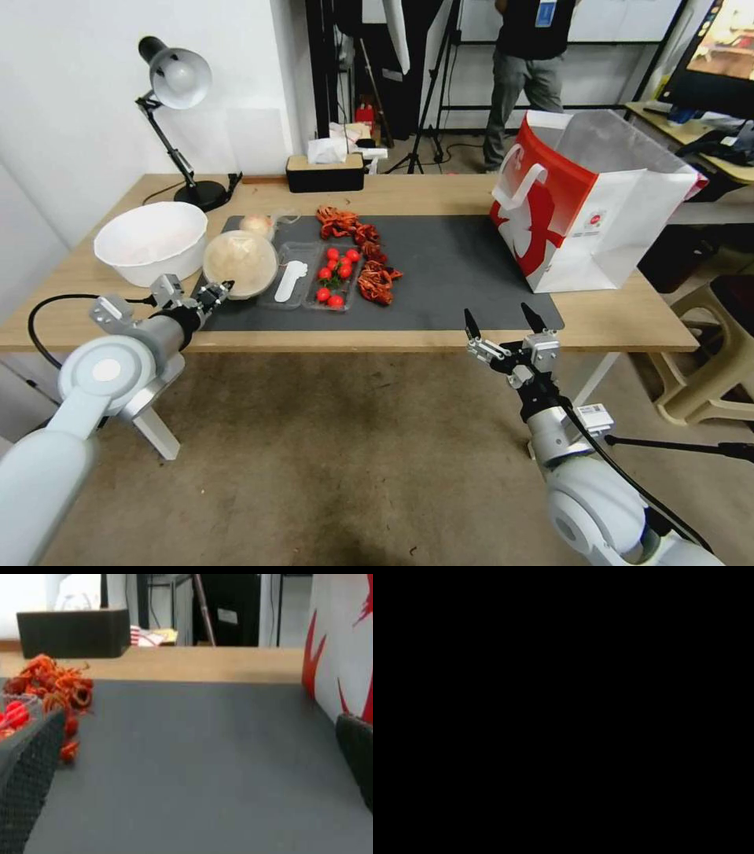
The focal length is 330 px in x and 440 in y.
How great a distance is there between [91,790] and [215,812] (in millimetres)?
122

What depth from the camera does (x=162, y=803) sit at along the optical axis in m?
0.30

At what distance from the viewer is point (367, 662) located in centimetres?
31.0

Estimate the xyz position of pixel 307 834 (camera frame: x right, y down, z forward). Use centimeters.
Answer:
(9.4, 7.1, 26.5)

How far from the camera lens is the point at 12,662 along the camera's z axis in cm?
71.6

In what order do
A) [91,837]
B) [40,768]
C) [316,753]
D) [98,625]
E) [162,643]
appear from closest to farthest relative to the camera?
[40,768] → [91,837] → [316,753] → [98,625] → [162,643]

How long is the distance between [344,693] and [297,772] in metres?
0.08

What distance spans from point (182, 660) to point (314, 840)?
48.2 cm

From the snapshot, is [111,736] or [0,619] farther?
[0,619]

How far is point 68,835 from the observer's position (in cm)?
26.9

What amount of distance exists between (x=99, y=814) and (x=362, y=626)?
0.27m

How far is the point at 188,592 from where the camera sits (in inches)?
95.55

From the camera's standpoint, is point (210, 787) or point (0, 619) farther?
point (0, 619)

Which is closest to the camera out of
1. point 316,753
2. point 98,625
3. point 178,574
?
point 316,753

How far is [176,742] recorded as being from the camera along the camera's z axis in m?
0.40

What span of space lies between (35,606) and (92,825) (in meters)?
0.65

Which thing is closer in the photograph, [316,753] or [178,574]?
[316,753]

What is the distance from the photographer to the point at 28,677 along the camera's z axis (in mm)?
535

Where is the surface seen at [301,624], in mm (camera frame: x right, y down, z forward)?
(881, -516, 2563)

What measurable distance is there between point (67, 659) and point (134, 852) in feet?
1.83

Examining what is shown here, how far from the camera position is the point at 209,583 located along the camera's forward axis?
265.4cm

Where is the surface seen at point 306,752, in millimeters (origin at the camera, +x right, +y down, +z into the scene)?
(131, 32, 368)

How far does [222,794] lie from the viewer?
311mm
